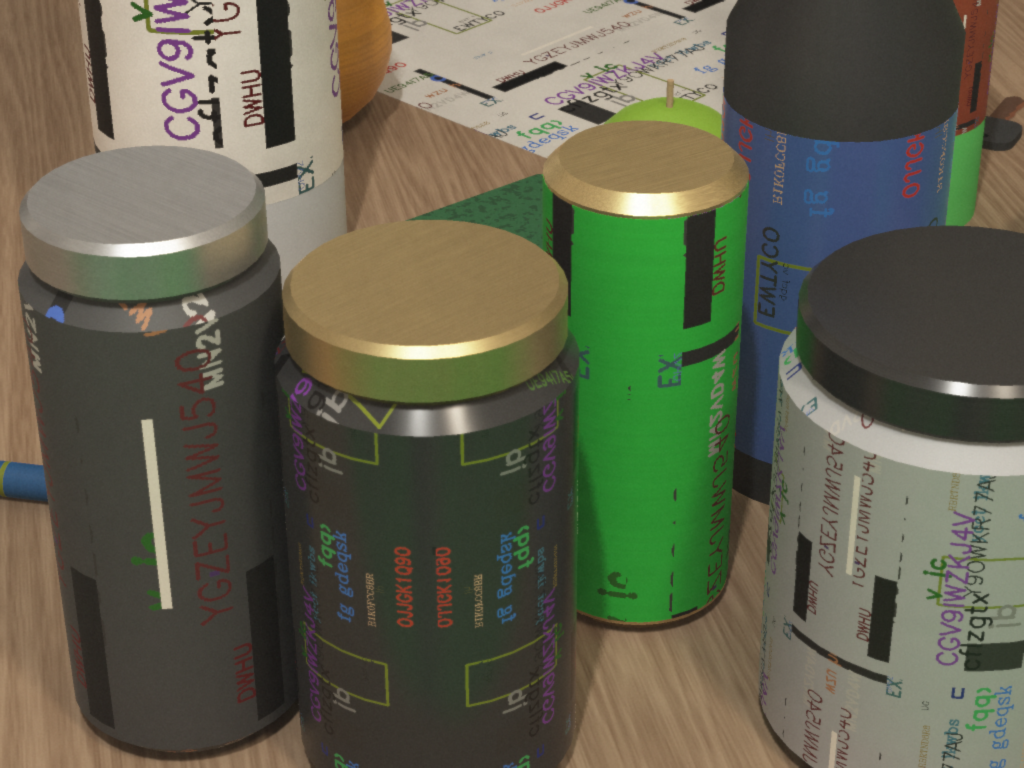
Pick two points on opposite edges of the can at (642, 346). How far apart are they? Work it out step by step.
Actual size ≈ 14.0 cm
Opposite edges: (639, 627), (646, 120)
Apparent size = √((646 - 639)² + (627 - 120)²) = 507 px
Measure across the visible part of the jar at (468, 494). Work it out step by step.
Actual size ≈ 6.9 cm
Opposite edges: (284, 494), (577, 494)
Apparent size = 577 - 284 = 293 px
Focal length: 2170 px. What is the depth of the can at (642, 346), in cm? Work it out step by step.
Depth = focal length × actual size / apparent size = 2170 × 14.0 / 507 = 59.9 cm
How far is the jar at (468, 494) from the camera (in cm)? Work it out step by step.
Depth = focal length × actual size / apparent size = 2170 × 6.9 / 293 = 51.1 cm
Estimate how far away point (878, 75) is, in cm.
58.3
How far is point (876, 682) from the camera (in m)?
0.521
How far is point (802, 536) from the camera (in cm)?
52.1
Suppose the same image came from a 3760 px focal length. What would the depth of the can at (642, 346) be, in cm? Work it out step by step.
Depth = focal length × actual size / apparent size = 3760 × 14.0 / 507 = 103.8 cm
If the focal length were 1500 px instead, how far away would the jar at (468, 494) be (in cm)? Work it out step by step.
Depth = focal length × actual size / apparent size = 1500 × 6.9 / 293 = 35.3 cm
